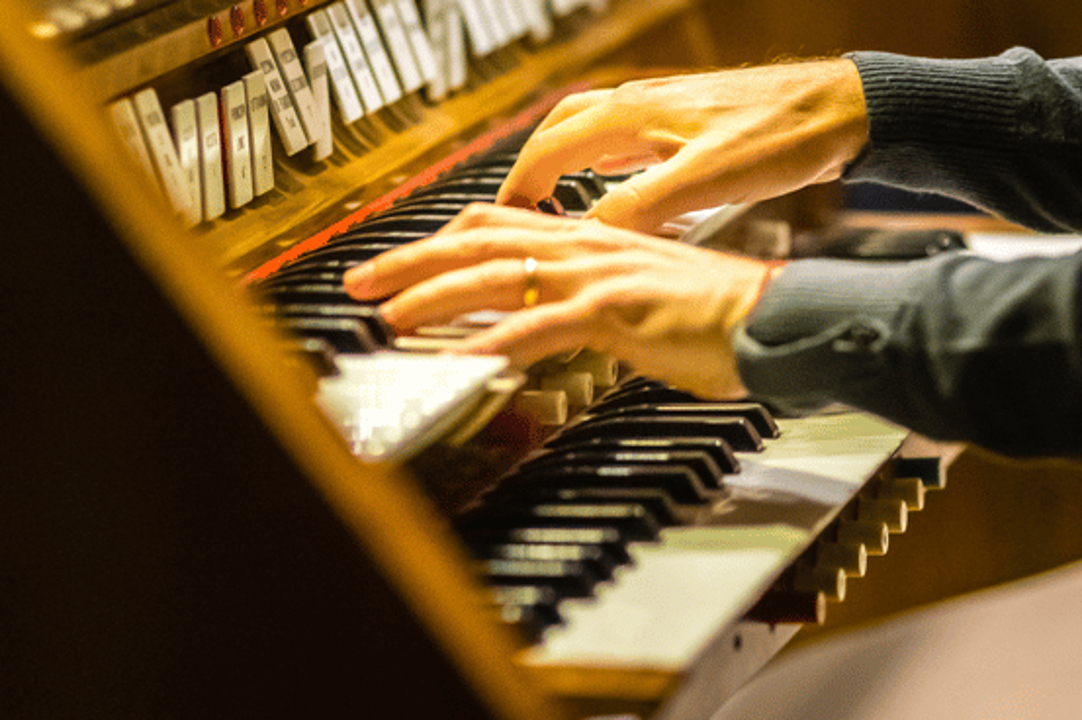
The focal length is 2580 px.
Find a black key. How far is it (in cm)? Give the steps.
Pixel: (666, 429)
Edge pixels: (554, 435), (762, 437)
Apparent size = √((762 - 554)² + (437 - 435)²) = 208 px
Real size ≈ 8.5 cm
Distance = focal length · real size / apparent size = 2580 · 8.5 / 208 = 105.4 cm
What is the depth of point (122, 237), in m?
0.83
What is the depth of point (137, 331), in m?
0.84
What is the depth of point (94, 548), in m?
0.86
